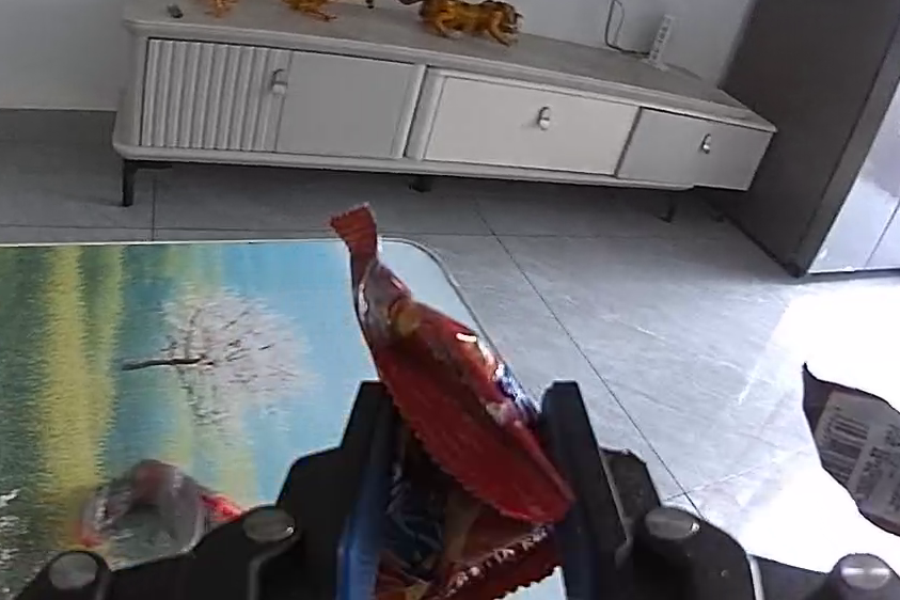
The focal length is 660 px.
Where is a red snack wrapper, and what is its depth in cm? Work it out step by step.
Location: (453, 388)
Edge pixels: (396, 406), (484, 341)
Size in pixels = √((484 - 396)² + (406 - 341)²) = 109 px
Physical size ≈ 1.7 cm
Distance from the camera = focal length × physical size / size in pixels = 660 × 1.7 / 109 = 10.3 cm
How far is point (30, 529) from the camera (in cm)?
24.3
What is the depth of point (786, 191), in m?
1.93
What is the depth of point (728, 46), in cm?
210.4
